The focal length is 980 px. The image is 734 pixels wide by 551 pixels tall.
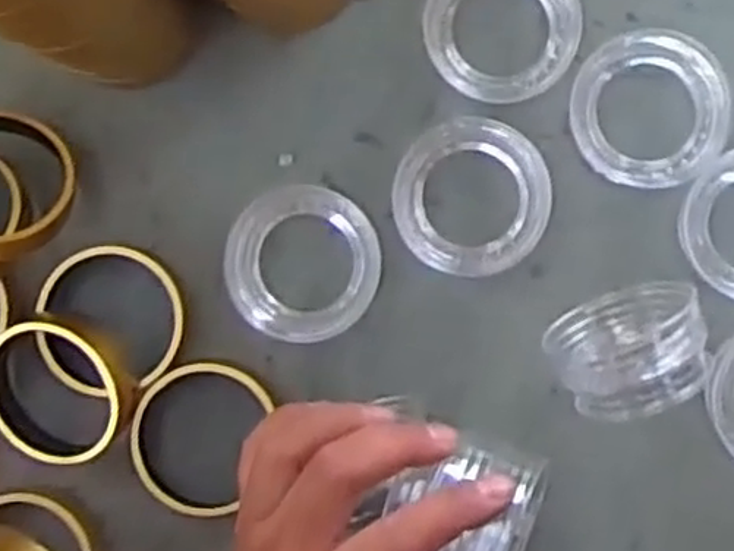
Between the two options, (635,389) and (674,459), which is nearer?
(635,389)

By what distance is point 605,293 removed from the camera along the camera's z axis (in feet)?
1.48

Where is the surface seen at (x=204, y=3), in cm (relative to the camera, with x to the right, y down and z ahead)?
(-7.8, -13.0, 46.3)

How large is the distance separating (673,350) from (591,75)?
0.12 meters

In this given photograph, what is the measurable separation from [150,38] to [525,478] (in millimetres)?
258

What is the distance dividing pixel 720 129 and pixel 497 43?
109mm

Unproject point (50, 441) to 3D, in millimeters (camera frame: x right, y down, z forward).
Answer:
(-150, 78, 477)

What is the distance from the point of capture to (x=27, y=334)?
46.1cm

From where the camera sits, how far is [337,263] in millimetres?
466

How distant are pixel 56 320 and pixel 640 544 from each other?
28.7 centimetres

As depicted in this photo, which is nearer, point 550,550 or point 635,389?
point 635,389

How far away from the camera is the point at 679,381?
0.41 metres

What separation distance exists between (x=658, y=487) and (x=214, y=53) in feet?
0.97

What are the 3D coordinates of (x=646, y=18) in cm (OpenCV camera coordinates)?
(13.2, -12.1, 45.4)

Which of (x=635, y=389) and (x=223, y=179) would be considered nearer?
(x=635, y=389)

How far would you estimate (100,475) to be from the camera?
476mm

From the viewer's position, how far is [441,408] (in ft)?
1.51

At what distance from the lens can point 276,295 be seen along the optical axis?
46.7 centimetres

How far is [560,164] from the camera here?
450 mm

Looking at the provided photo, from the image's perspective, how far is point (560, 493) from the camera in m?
0.46

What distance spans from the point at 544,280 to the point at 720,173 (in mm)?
93
